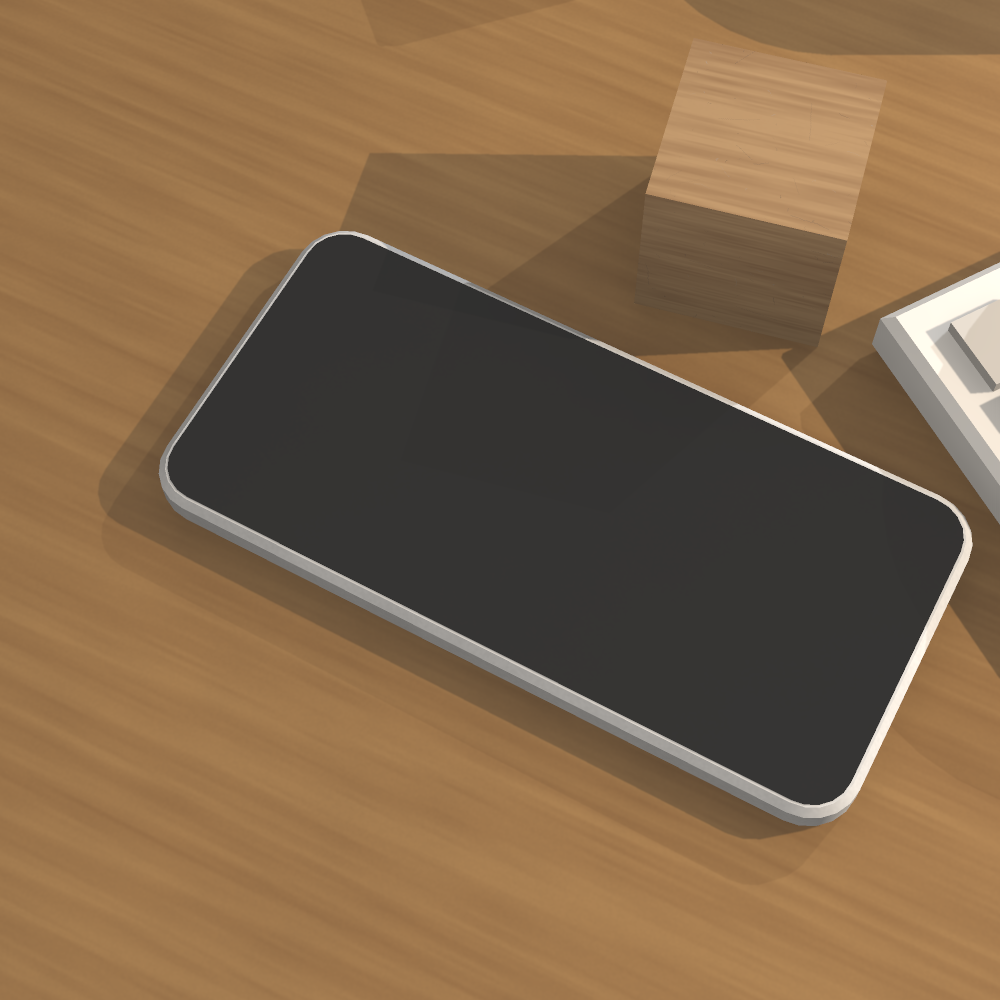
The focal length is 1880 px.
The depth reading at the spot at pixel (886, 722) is 34.7 cm.
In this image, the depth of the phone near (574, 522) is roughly 36.5 cm.
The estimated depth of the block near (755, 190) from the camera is 36.1 cm.
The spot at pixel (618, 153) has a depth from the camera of 41.4 cm.
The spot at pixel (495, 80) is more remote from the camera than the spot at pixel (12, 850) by 7.7 cm.
